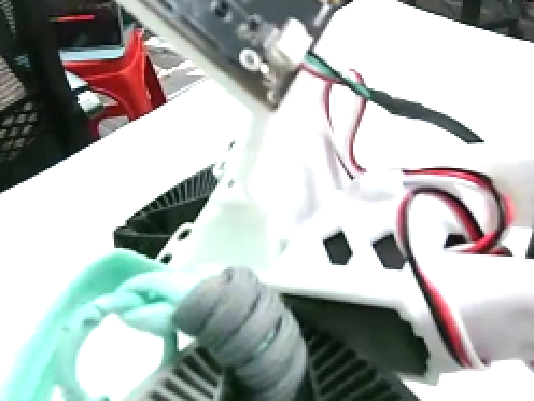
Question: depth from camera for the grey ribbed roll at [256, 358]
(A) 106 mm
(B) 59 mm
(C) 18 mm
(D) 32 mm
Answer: A

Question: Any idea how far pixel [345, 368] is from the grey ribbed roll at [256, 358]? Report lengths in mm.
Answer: 19 mm.

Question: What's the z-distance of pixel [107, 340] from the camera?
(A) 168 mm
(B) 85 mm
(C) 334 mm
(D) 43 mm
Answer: C

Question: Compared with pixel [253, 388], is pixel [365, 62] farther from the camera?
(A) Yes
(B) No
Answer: A

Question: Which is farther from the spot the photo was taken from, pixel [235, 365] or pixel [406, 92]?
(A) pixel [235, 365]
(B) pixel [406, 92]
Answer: B

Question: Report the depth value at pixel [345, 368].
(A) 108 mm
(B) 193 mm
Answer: A

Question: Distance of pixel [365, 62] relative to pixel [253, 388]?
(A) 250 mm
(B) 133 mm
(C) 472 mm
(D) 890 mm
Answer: C

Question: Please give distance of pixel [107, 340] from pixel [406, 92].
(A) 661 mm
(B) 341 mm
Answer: B

